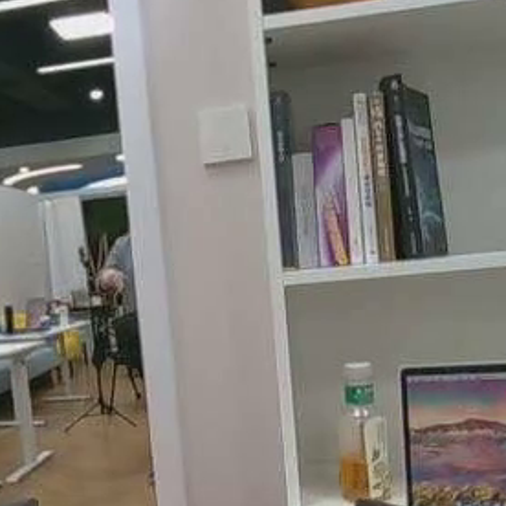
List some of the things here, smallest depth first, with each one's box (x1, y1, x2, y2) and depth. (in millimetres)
book: [368, 92, 396, 262], 982 mm
book: [380, 75, 422, 258], 1003 mm
book: [354, 94, 381, 264], 1005 mm
book: [270, 92, 299, 268], 1012 mm
plastic bottle: [339, 363, 390, 502], 1018 mm
book: [339, 117, 367, 264], 1019 mm
book: [312, 125, 350, 268], 1036 mm
book: [381, 75, 447, 257], 1044 mm
book: [292, 152, 319, 270], 1058 mm

